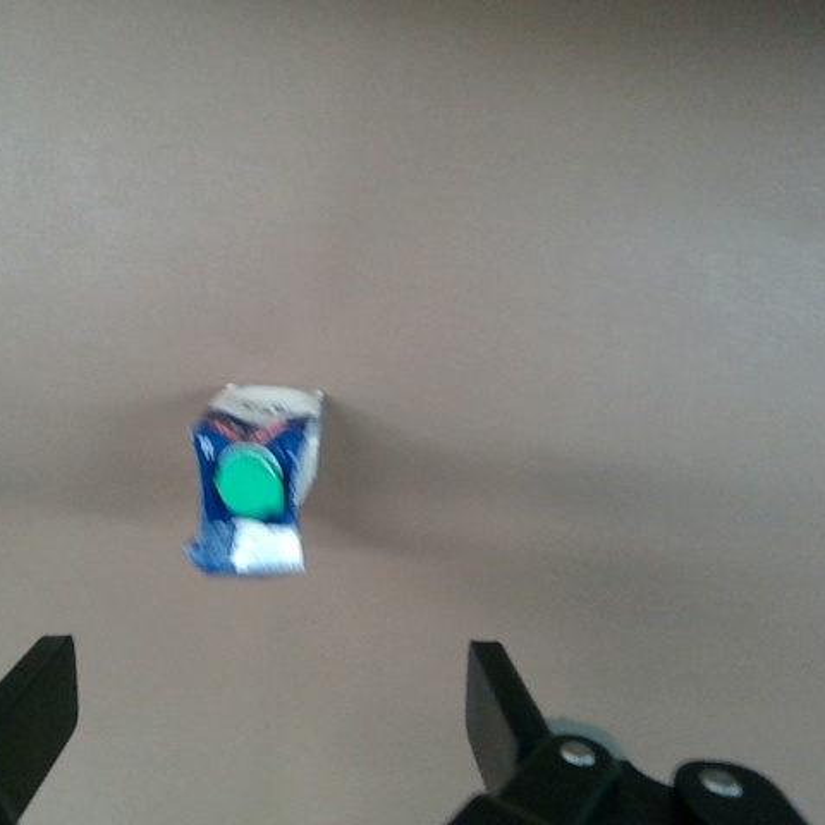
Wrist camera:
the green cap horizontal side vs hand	Left
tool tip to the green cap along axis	16.6 cm
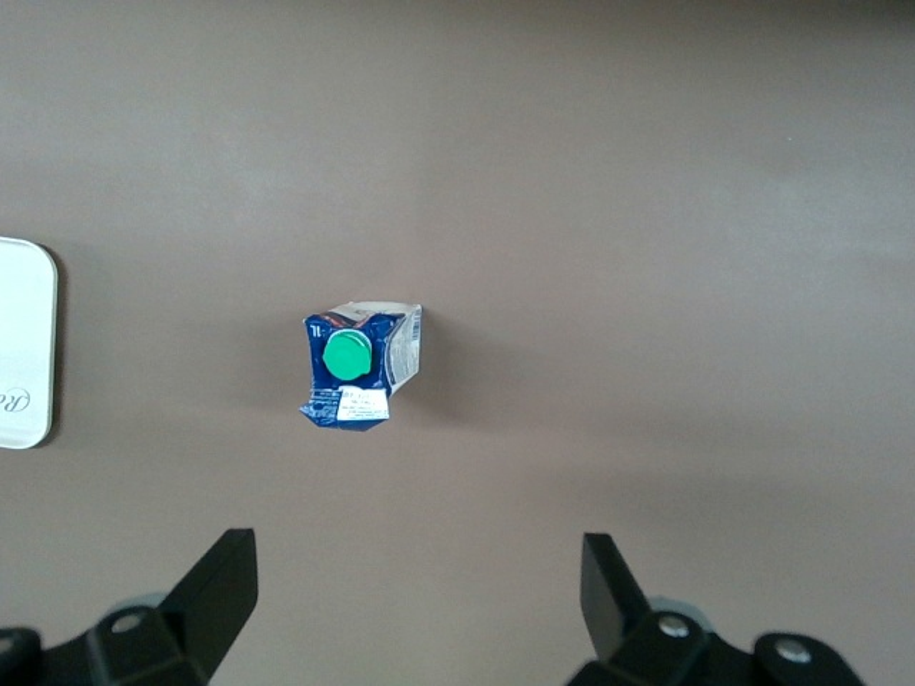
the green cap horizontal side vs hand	Left
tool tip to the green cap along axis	20.6 cm
